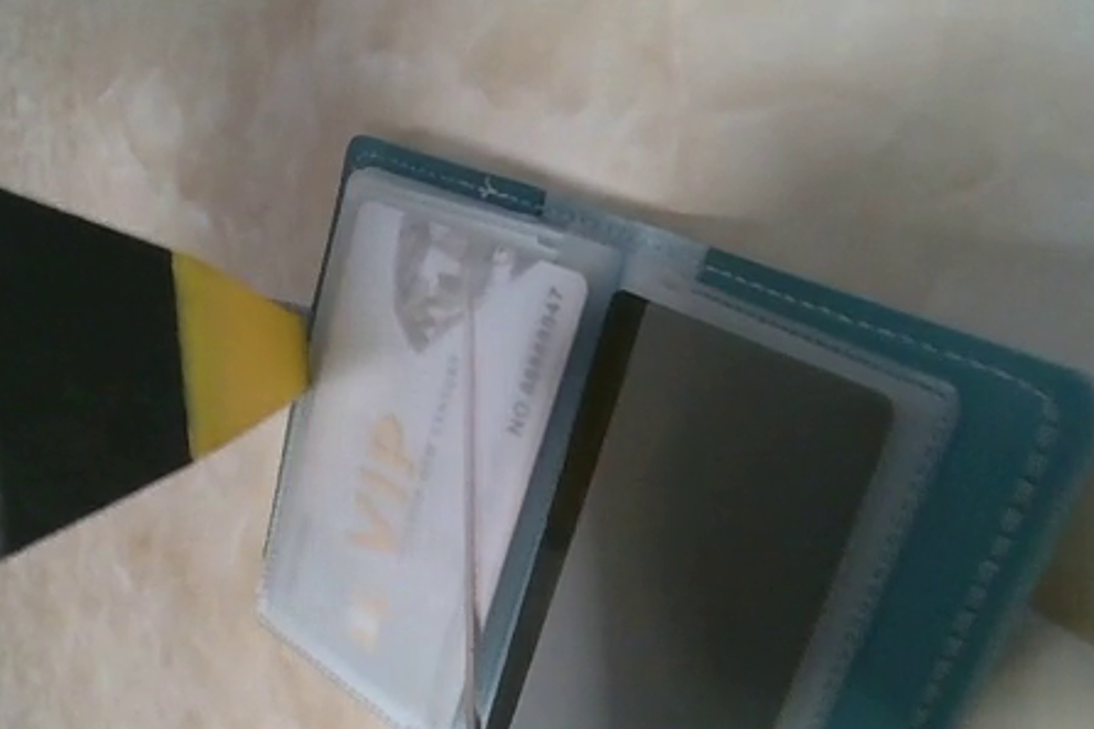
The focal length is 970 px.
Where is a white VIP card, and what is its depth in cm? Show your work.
Location: (361, 585)
Edges: (335, 675), (476, 223)
Apparent size = √((476 − 335)² + (675 − 223)²) = 473 px
True size ≈ 9.1 cm
Distance = focal length × true size / apparent size = 970 × 9.1 / 473 = 18.7 cm
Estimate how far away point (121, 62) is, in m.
0.31
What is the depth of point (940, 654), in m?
0.12
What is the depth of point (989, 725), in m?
0.12
